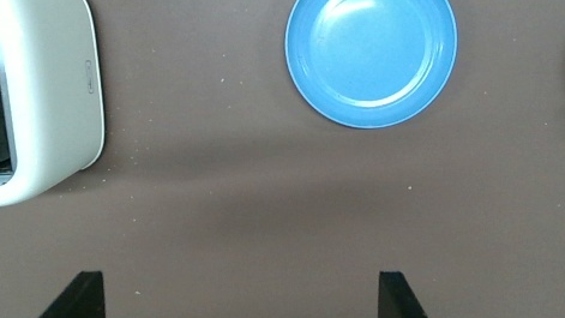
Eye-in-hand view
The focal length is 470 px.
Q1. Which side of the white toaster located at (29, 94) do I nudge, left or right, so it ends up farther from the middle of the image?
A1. Right

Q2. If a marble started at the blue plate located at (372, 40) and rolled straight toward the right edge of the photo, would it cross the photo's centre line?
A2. No

